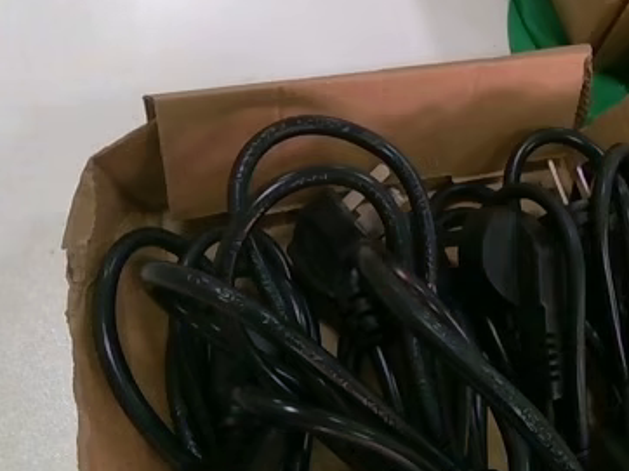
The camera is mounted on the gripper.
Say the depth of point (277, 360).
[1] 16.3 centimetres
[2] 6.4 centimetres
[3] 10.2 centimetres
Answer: [1]
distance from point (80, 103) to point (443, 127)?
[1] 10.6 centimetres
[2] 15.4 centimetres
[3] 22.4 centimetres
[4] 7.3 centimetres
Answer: [2]
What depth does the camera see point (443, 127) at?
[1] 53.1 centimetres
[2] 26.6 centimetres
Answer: [2]
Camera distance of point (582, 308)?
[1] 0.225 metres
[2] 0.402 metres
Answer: [1]
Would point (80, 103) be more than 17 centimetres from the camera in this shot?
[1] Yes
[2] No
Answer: [1]
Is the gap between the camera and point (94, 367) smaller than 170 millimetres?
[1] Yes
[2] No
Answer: [2]
